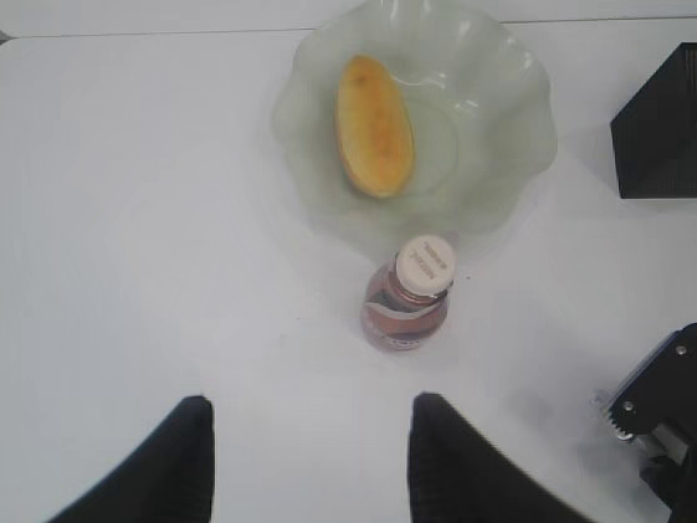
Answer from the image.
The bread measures 6 cm across.
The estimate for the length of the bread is 11 cm.
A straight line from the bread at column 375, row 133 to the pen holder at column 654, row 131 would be 21 cm long.
